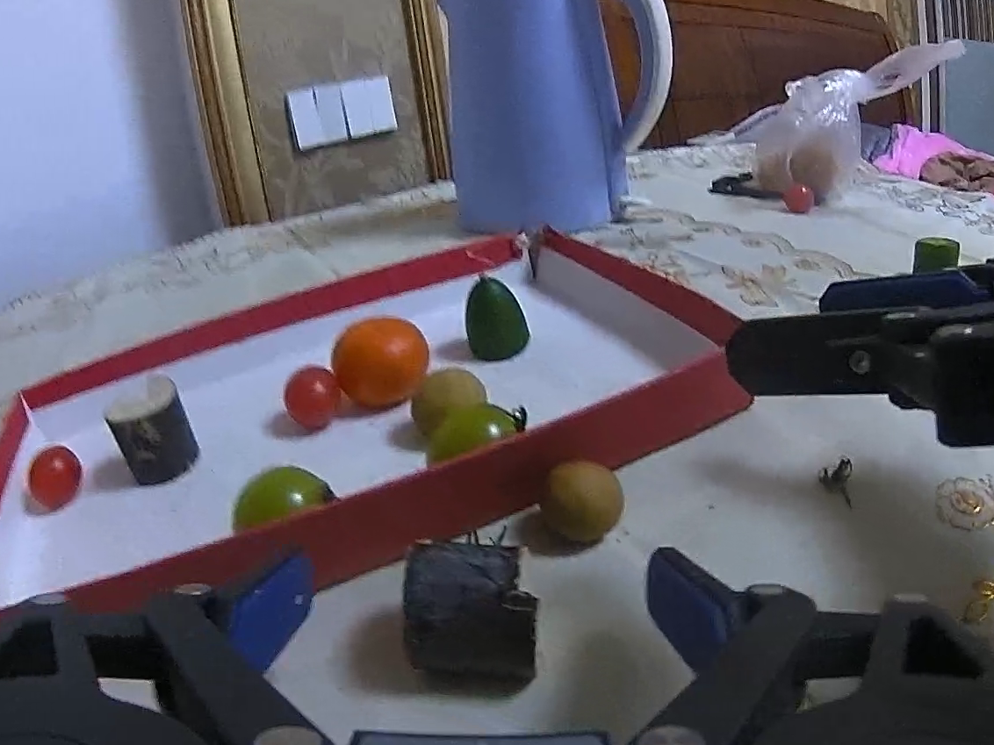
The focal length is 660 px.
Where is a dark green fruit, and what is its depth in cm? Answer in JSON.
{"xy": [497, 331], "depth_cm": 31.4}
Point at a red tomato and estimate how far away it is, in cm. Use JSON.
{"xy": [312, 394], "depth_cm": 27.3}
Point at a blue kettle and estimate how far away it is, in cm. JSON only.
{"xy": [541, 137], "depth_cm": 48.0}
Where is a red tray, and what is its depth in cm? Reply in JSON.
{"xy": [629, 354], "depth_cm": 31.0}
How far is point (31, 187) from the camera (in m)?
0.767
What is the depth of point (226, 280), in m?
0.512
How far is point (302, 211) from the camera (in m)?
0.954
